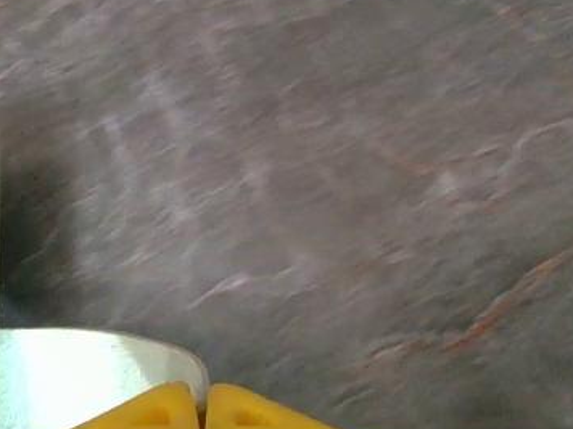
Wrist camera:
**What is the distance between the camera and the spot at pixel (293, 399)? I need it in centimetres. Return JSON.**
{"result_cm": 11.8}

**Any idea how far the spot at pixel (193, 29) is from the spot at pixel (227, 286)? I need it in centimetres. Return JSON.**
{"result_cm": 5.5}

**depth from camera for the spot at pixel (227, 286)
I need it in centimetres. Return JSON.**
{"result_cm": 12.3}

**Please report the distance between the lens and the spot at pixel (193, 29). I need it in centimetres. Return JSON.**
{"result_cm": 13.3}

